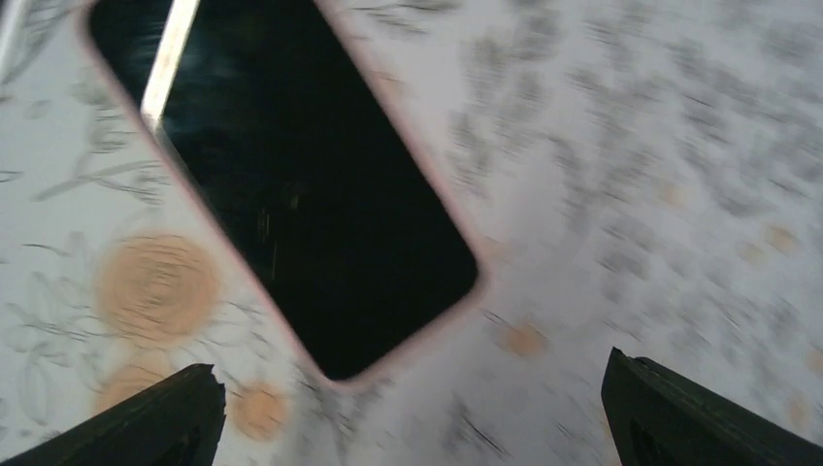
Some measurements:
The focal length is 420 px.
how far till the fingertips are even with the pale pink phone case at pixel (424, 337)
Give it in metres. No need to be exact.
Roughly 0.06 metres ahead of the tips.
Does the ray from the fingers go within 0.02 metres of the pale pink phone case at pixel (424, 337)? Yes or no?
no
